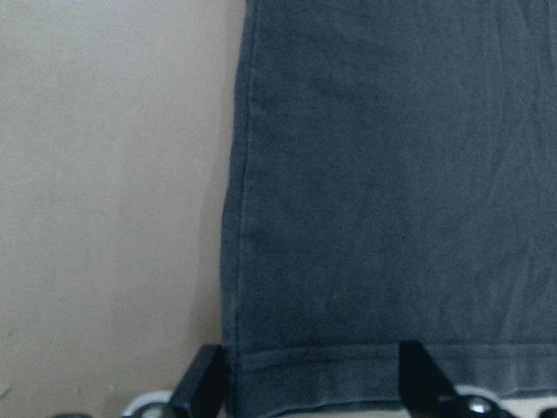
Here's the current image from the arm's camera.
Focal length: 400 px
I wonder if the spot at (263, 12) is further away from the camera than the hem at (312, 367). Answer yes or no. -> yes
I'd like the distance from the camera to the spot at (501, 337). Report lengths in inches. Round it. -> 7 inches
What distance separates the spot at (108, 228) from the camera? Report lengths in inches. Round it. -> 5 inches
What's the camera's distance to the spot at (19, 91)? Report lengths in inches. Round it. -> 5 inches
